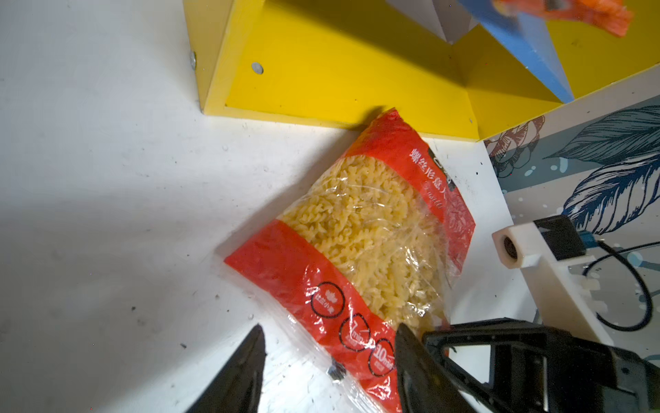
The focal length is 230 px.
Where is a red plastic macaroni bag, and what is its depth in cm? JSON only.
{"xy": [358, 258], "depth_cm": 16.2}
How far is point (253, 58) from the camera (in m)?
0.18
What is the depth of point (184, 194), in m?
0.14
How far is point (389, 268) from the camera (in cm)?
17.5
